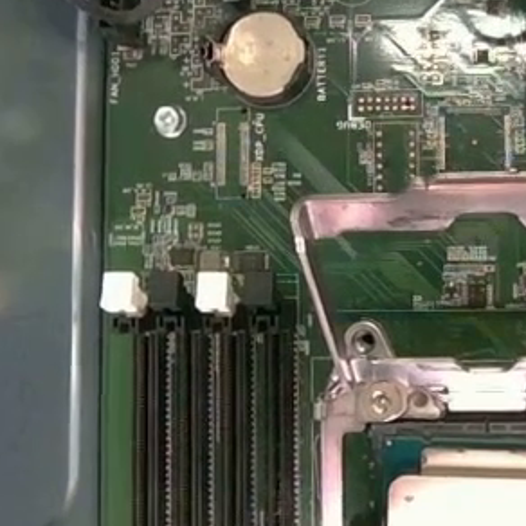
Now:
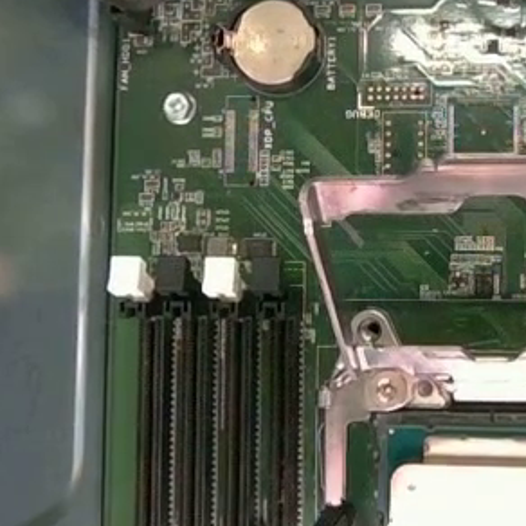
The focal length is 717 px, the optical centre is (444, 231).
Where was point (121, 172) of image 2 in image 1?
[112, 185]
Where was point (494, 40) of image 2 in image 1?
[484, 50]
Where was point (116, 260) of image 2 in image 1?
[108, 276]
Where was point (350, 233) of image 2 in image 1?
[343, 244]
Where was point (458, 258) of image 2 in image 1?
[451, 268]
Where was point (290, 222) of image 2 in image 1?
[282, 234]
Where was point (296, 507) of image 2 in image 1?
[292, 518]
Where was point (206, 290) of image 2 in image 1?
[199, 305]
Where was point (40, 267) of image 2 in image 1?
[32, 284]
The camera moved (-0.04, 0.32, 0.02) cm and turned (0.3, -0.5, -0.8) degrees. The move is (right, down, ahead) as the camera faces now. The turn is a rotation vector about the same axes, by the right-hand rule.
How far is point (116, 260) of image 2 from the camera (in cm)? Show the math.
Same point in image 1: (108, 276)
Lens distortion: small
Without the rotation = (108, 276) rotated by (-0.3, 0.5, 0.8) degrees = (115, 275)
Disparity in y = 275 - 260 = 15 px
Pixels from centre = 275 - 231 = 44 px
Depth = (focal length · move down - pixels from centre · move ahead) / disparity = (717 · 0.32 - 44 · 0.02) / 15 = (229.44 - 0.88) / 15 = 228.56 / 15 = 15.2 cm
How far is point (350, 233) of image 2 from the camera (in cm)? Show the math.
Same point in image 1: (343, 244)
Lens distortion: small
Without the rotation = (343, 244) rotated by (-0.3, 0.5, 0.8) degrees = (349, 246)
Disparity in y = 246 - 233 = 13 px
Pixels from centre = 246 - 231 = 15 px
Depth = (focal length · move down - pixels from centre · move ahead) / disparity = (717 · 0.32 - 15 · 0.02) / 13 = (229.44 - 0.3) / 13 = 229.14 / 13 = 17.6 cm
